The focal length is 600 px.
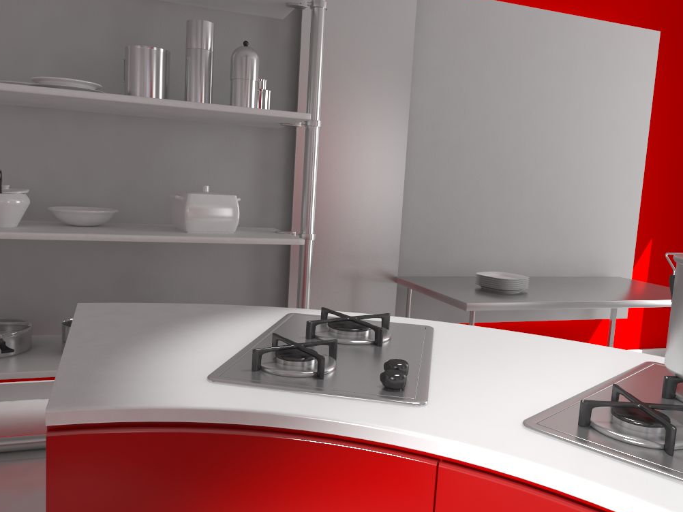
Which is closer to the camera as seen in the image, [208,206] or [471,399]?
[471,399]

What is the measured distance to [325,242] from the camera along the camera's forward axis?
3068 millimetres

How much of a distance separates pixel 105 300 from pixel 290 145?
1150 millimetres

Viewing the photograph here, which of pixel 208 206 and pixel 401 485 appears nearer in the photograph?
pixel 401 485

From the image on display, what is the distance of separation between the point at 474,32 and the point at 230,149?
1.49 meters

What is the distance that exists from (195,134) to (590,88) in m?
2.33

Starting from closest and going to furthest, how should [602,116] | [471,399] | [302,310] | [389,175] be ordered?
[471,399] < [302,310] < [389,175] < [602,116]

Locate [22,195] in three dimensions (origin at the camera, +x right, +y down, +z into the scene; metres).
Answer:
(-1.20, -0.23, 2.26)

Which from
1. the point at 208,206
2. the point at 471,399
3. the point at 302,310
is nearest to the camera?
the point at 471,399

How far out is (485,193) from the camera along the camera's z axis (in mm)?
3437

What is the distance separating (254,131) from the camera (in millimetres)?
2940

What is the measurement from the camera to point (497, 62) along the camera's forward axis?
11.0 feet

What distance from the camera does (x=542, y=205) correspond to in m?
3.58

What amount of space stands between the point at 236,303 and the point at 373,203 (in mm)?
863

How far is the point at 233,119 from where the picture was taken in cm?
261

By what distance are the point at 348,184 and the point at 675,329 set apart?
2.31 metres

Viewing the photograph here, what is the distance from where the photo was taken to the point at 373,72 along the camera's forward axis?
9.97 ft

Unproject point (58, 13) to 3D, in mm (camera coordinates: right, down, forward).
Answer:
(-1214, -1039, 2585)

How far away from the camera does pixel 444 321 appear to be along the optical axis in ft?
11.3

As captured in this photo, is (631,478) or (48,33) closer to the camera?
(631,478)

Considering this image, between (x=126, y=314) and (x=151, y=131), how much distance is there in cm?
180

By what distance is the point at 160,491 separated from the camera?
2.42ft

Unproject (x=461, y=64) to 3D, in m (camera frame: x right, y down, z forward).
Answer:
(0.65, -1.04, 3.28)
